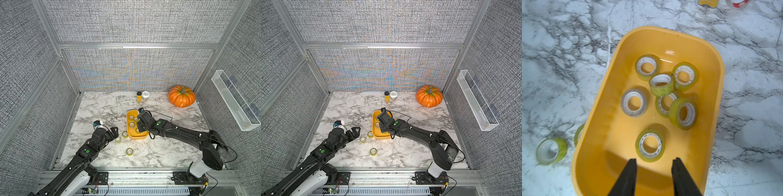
Q1. Would pixel (x=598, y=105) be farther from the viewpoint than the grey roll seen at (x=633, y=102)? Yes or no?
A1. no

Q2. Distance, the yellow box seen at (x=602, y=142) to the grey roll seen at (x=633, y=102)?
A2. approx. 8.3cm

Q3. What is the direct line distance between the top roll seen at (x=661, y=85) and the leaning roll seen at (x=684, y=112)?
A3. approx. 6.3cm

Q4. How far is the top roll seen at (x=661, y=85) from where the picture was taken?
A4. approx. 22.0cm

Q5. Tell me the distance between the camera and the leaning roll seen at (x=684, y=112).
A5. approx. 21.7cm

Q6. How far is it from pixel (x=614, y=140) over to pixel (x=598, y=105)?
A6. approx. 7.7cm

Q7. Compute the depth of the yellow box seen at (x=602, y=142) in camera coordinates.
A7. approx. 20.6cm

Q8. Need to know the nearer one: pixel (x=614, y=140) or pixel (x=559, y=81).
A8. pixel (x=614, y=140)

